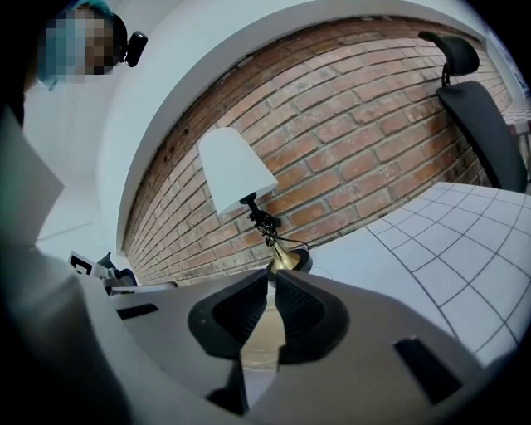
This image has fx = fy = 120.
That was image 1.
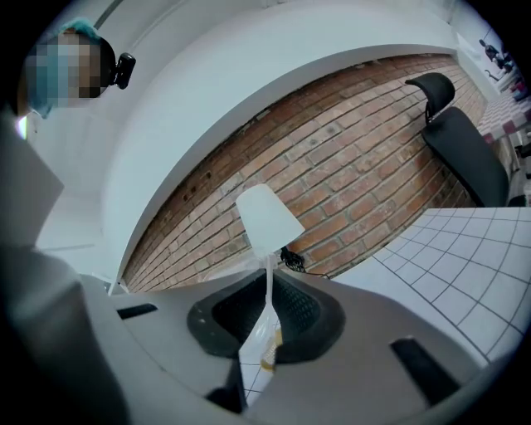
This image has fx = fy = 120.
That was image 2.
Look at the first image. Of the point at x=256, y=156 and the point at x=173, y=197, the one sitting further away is the point at x=173, y=197.
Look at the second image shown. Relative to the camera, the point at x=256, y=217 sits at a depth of 32 centimetres.
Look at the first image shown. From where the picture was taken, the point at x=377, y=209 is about 30 centimetres away.
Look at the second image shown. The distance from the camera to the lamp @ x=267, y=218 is 31 centimetres.
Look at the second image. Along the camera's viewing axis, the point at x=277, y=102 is 46 centimetres out.
